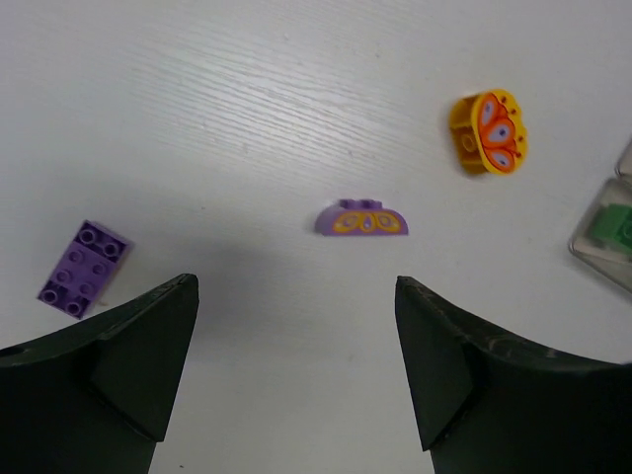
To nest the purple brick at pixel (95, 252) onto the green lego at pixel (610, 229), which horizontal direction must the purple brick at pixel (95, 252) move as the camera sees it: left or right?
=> Right
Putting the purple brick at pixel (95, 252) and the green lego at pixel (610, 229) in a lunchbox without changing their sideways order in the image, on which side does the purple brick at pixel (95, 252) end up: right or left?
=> Left
